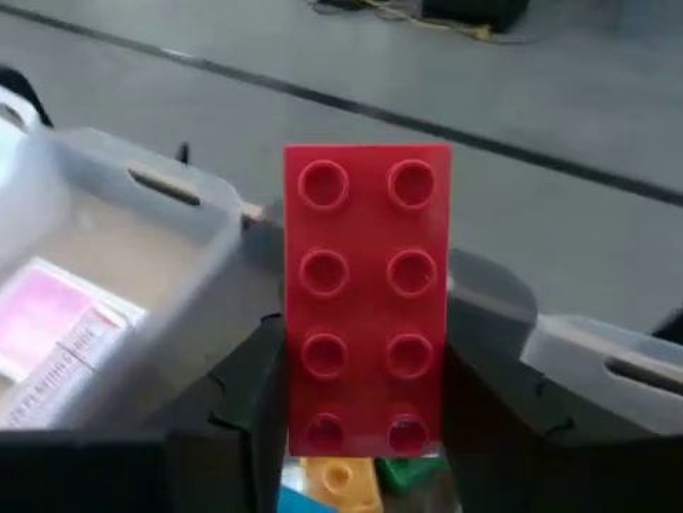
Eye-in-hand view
Operator: In the actual world, the point at (464, 364) is how far from the point at (80, 210)?
Robot: Measured in 3D, the distance from the point at (464, 364) to the point at (80, 210) is 0.33m.
Operator: In the actual world, the point at (460, 77) is how far from the point at (224, 79)?
Robot: Measured in 3D, the distance from the point at (460, 77) to the point at (224, 79) is 1.09m.
Operator: In the actual world, the point at (155, 33) is how far from the point at (147, 91)?
Robot: Measured in 3D, the distance from the point at (155, 33) to the point at (147, 91) is 0.55m.
Operator: From the camera, how far is the point at (147, 91)?
Robot: Seen from the camera, the point at (147, 91) lies at a depth of 2.04m.
Operator: Distance from camera: which is greater, the point at (460, 77) or the point at (80, 210)?
Robot: Checking the point at (460, 77) against the point at (80, 210), the farther from the camera turns out to be the point at (460, 77).
Operator: For this image, determine the depth of the point at (155, 33).
Robot: The camera sees the point at (155, 33) at a depth of 2.37m.
Operator: Can you tell if the point at (374, 466) is closer to the camera than the point at (224, 79)?
Robot: Yes
Operator: From where this photo was taken, how far away is the point at (464, 364)?
Robot: The distance from the camera to the point at (464, 364) is 0.08m.
